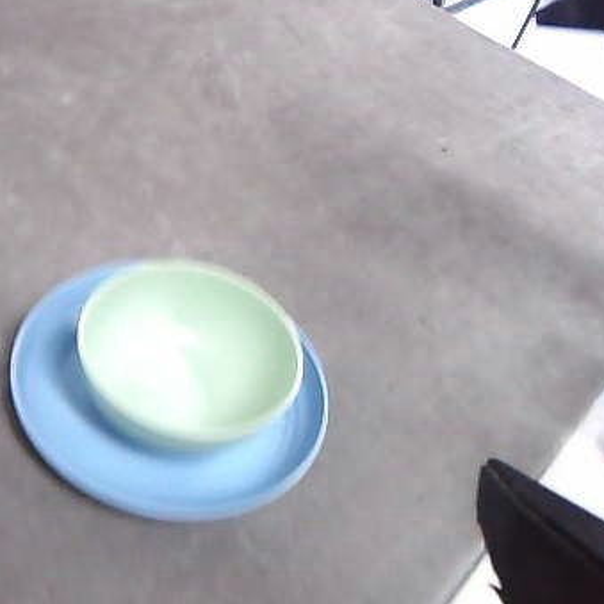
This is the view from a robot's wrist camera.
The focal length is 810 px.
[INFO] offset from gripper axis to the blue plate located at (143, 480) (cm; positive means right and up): (-3.3, -19.6)
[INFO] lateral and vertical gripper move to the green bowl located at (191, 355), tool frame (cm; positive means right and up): (-0.6, -16.0)
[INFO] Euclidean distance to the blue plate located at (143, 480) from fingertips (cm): 35.8
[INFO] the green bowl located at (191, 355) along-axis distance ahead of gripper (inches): 15.5
